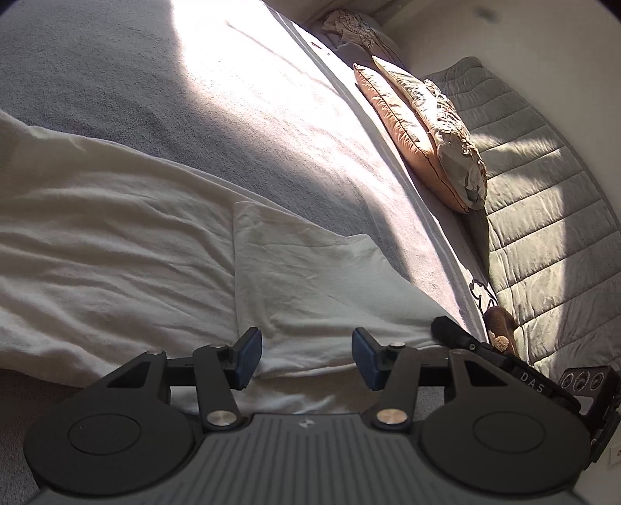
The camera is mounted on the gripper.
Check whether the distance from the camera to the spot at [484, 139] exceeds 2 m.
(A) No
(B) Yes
(A)
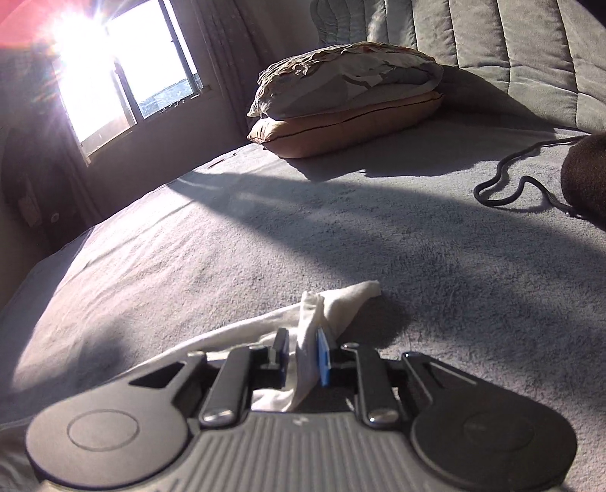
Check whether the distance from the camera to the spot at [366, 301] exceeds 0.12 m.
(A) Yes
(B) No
(A)
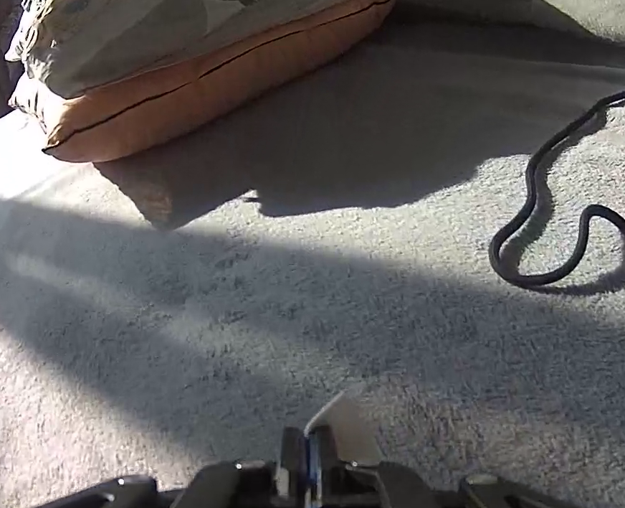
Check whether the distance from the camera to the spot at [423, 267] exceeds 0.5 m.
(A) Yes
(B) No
(B)
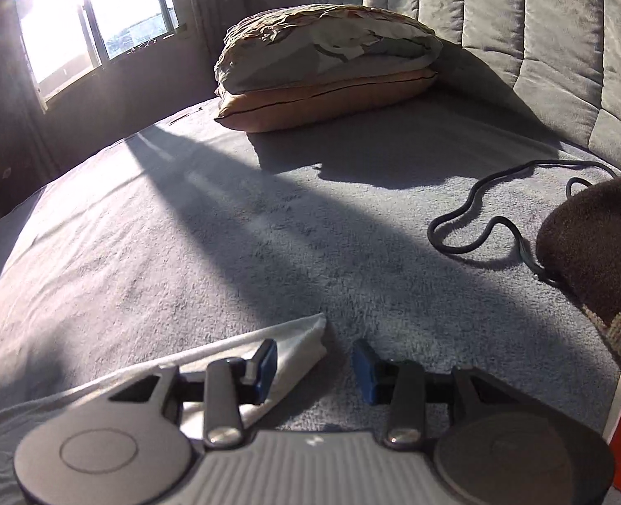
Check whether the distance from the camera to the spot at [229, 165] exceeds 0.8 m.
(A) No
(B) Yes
(A)
